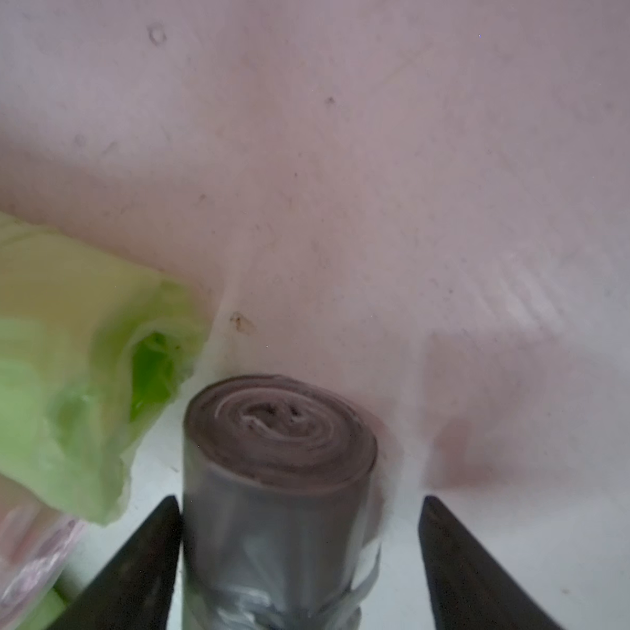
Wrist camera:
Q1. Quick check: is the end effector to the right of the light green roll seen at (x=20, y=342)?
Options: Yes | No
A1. Yes

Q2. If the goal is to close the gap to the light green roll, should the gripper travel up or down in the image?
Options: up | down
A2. up

